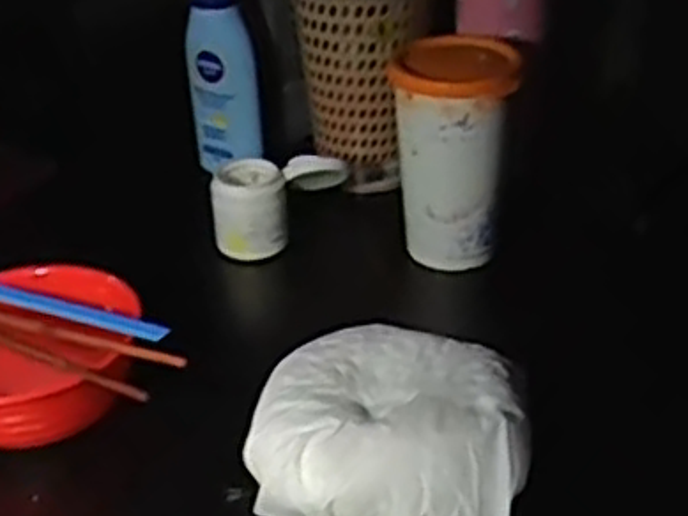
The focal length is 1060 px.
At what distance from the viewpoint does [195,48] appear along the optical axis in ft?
2.334

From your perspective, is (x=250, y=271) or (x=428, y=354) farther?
(x=250, y=271)

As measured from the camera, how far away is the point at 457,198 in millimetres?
605

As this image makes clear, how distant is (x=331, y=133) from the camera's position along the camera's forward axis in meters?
0.708

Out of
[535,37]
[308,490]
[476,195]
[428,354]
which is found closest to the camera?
[308,490]

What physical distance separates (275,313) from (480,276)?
13.2cm

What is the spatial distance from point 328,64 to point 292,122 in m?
0.102

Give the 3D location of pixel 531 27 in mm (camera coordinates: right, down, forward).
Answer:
(119, -146, 667)

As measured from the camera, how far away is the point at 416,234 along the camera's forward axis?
63.9 centimetres

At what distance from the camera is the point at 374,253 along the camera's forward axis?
672 mm

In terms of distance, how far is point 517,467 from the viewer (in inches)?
17.93

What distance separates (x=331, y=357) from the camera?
515mm

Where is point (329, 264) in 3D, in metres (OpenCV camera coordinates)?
(-0.009, 0.004, 0.672)

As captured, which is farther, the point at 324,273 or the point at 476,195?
the point at 324,273

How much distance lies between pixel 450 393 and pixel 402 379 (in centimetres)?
2.4

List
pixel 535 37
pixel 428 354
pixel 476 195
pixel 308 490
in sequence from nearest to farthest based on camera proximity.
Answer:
pixel 308 490 → pixel 428 354 → pixel 476 195 → pixel 535 37

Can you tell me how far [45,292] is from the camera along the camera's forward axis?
0.539 metres

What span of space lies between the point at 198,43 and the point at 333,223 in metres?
0.152

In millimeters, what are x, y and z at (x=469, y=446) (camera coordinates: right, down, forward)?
(54, 82, 454)

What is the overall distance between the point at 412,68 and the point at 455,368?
0.182m

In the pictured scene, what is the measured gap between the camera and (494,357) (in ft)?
1.655

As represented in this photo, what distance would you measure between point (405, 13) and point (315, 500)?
331 mm

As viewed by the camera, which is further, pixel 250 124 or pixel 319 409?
pixel 250 124
